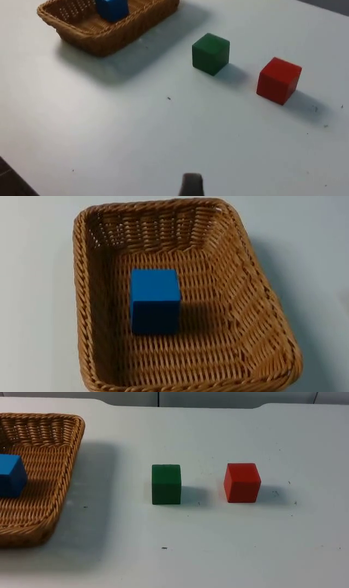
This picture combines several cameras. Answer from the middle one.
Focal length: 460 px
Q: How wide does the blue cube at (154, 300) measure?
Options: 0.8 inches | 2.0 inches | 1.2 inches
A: 2.0 inches
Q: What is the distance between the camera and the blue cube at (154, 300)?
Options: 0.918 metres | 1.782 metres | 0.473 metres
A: 0.473 metres
